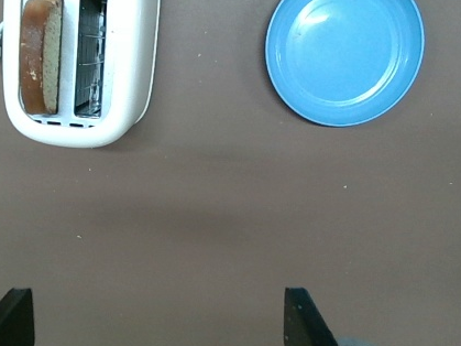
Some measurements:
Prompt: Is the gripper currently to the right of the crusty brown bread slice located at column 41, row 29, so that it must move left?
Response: Yep.

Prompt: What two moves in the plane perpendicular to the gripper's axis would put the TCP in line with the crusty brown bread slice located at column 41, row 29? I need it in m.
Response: Left by 0.109m / up by 0.132m.

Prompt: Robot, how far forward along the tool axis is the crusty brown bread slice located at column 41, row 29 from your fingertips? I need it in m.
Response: 0.194m.

